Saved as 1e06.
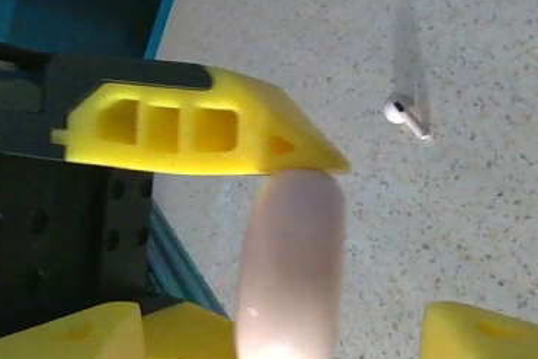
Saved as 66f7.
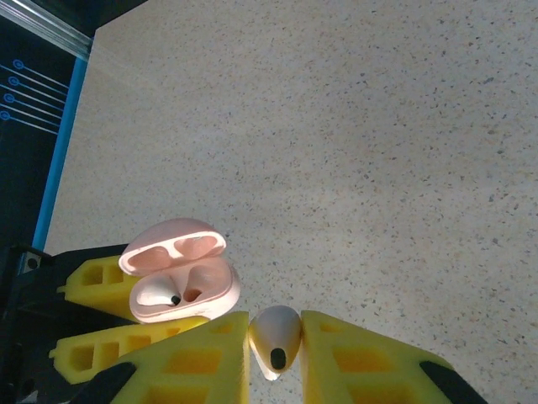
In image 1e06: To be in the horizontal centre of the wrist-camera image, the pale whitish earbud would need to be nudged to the left.
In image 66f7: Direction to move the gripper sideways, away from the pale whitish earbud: right.
